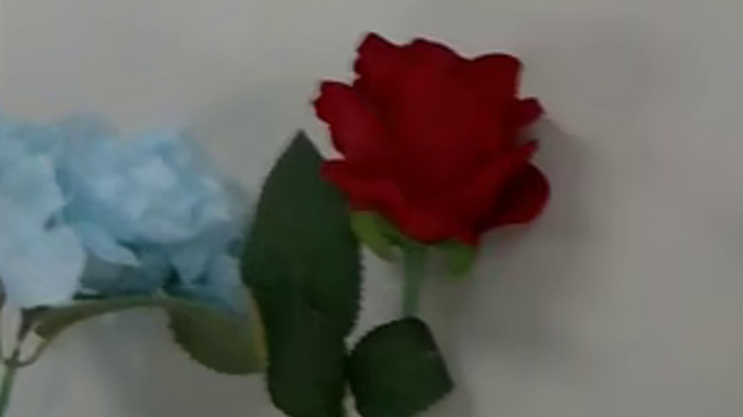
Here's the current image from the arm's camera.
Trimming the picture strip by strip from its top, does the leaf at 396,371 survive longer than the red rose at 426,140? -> Yes.
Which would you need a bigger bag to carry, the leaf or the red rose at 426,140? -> The red rose.
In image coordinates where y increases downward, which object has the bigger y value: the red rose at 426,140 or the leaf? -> The leaf.
